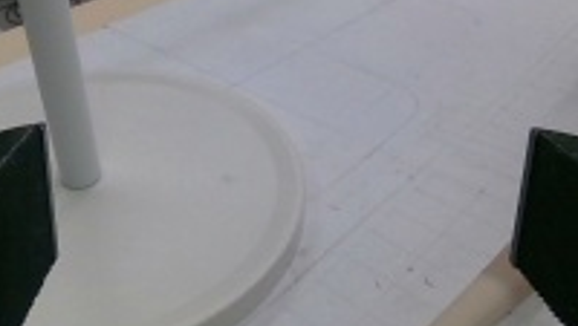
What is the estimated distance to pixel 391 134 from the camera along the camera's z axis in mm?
348

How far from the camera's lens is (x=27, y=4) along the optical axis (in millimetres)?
226

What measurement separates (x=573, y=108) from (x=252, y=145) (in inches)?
7.61

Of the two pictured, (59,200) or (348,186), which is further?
(348,186)

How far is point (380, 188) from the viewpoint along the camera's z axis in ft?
1.017

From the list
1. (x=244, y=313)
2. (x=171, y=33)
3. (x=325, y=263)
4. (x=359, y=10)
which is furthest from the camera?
(x=359, y=10)

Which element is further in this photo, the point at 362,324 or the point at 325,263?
the point at 325,263

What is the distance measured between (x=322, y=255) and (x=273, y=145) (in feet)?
0.226

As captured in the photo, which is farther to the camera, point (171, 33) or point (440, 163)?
point (171, 33)

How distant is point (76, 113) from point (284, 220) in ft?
0.328

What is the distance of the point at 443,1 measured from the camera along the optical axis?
0.502 meters

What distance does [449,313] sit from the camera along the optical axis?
0.825 feet

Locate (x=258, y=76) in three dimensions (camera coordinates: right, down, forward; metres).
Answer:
(-0.020, -0.055, 0.393)

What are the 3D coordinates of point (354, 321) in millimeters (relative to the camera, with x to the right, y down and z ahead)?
(24, 60, 245)

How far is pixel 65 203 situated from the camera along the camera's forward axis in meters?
0.271

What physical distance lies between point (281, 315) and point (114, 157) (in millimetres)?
116

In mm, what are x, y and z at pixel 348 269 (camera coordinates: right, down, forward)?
(23, 44, 266)

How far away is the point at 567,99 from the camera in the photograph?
1.267 ft

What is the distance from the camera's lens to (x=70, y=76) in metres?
0.248

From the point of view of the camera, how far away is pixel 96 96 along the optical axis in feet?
1.130

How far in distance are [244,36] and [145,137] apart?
5.95 inches

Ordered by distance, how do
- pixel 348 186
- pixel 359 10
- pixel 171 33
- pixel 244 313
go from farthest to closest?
pixel 359 10 > pixel 171 33 > pixel 348 186 > pixel 244 313

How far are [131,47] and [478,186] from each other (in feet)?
0.789
